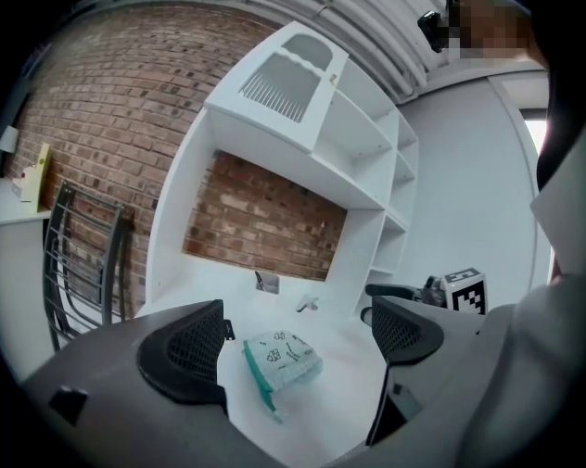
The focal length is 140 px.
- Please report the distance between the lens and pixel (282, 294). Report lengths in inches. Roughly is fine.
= 24
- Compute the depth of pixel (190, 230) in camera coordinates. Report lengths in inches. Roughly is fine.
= 21
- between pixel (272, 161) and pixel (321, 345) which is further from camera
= pixel (272, 161)
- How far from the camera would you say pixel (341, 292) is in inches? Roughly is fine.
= 24
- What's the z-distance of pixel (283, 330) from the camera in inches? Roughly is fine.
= 15
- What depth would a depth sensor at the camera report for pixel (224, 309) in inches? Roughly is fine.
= 15
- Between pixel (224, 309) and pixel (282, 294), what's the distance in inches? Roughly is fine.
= 11
